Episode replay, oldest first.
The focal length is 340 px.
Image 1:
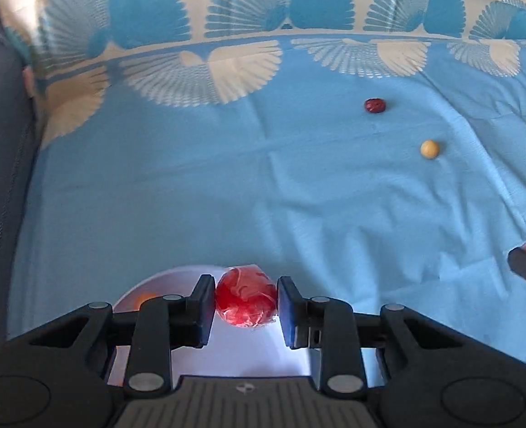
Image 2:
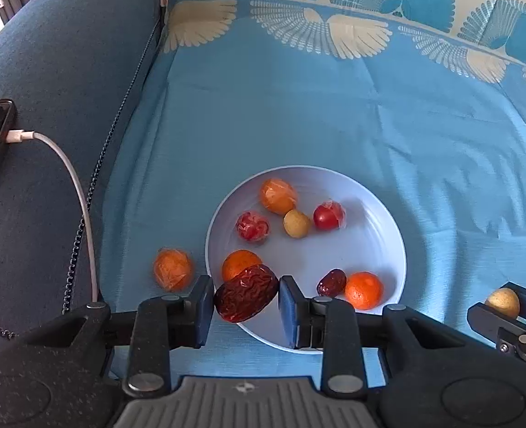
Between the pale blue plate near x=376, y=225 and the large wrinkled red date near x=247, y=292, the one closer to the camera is the large wrinkled red date.
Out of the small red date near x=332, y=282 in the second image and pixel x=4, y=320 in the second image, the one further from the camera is the small red date near x=332, y=282 in the second image.
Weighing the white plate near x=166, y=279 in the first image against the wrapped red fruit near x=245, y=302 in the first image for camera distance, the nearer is the wrapped red fruit.
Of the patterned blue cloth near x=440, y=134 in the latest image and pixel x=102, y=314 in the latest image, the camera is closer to pixel x=102, y=314 in the latest image.
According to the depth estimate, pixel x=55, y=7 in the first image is 38 cm from the camera.
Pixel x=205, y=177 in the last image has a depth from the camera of 37 cm.
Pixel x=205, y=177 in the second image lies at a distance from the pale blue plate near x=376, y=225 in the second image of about 19 cm.
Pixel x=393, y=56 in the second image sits 53 cm from the camera.
